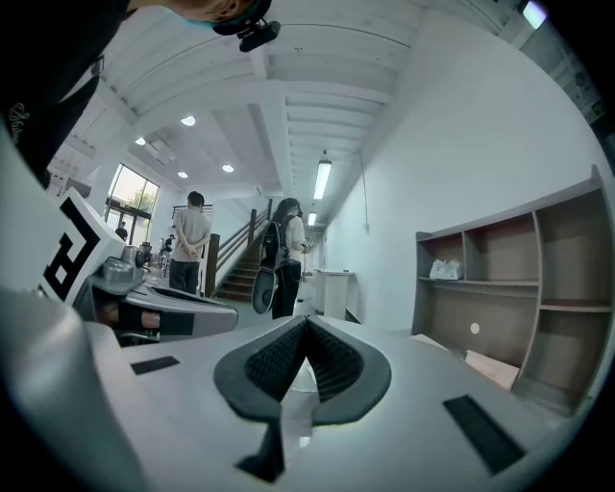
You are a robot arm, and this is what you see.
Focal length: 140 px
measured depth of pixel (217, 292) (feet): 9
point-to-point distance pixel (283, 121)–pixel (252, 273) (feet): 10
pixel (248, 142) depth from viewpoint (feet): 7
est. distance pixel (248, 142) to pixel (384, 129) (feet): 8
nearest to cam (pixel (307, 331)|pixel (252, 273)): pixel (307, 331)
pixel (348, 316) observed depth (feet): 7
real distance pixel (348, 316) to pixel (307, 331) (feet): 8
